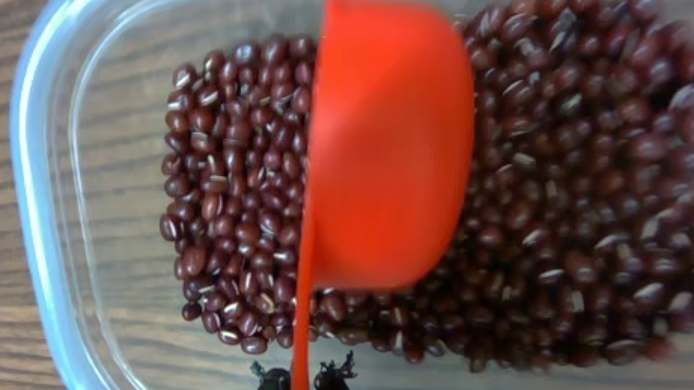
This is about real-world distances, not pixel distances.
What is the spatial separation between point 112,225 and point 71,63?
6.1cm

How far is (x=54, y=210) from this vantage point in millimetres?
181

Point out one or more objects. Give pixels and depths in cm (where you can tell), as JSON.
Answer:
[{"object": "beans", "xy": [590, 219], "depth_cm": 12.2}, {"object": "clear tub", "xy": [65, 294]}, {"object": "red scoop", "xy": [387, 160], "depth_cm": 10.1}]

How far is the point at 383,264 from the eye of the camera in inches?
4.15

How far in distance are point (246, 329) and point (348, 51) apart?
0.254 ft

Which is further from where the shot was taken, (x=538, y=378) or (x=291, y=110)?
(x=538, y=378)

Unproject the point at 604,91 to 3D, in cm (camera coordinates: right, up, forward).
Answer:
(5.9, 2.4, 11.8)

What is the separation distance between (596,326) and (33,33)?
203 mm

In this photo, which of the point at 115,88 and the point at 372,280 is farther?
the point at 115,88

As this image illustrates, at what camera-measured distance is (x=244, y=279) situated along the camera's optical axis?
0.130 m

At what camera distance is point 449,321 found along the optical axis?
132 millimetres

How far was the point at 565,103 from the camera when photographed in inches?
4.82

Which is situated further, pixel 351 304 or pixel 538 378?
pixel 538 378

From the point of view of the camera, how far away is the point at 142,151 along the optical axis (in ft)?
0.572

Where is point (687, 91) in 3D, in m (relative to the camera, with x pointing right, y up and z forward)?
(0.074, 0.022, 0.112)

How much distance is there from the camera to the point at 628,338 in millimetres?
115

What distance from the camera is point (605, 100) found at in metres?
0.119

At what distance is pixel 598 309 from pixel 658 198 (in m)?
0.029
